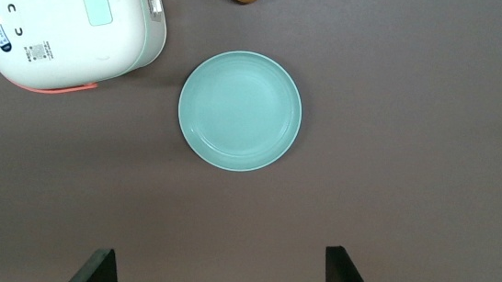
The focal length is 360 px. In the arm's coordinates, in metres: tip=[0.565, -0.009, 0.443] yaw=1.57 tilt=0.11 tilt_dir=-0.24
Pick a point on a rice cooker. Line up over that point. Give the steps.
Rice cooker: pixel (63, 10)
Spot straight below the gripper: (249, 90)
Gap right in the picture ≈ -0.195 m
Gap up in the picture ≈ 0.120 m
Picture right, in the arm's axes = (cos(yaw), sin(yaw)) = (cos(1.57), sin(1.57)) = (0.001, 1.000)
Picture up, in the arm's axes = (-sin(yaw), cos(yaw)) = (-1.000, 0.001)
Move = gap right · picture right + gap up · picture up = -0.195 · (0.001, 1.000) + 0.120 · (-1.000, 0.001) = (-0.120, -0.195) m
Target = tip + move = (0.565, -0.009) + (-0.120, -0.195) = (0.445, -0.204) m
Length of the move = √((-0.120)² + (-0.195)²) = 0.229 m
Lined up to begin with (within 0.02 m)? 0.229 ≥ 0.02, so no
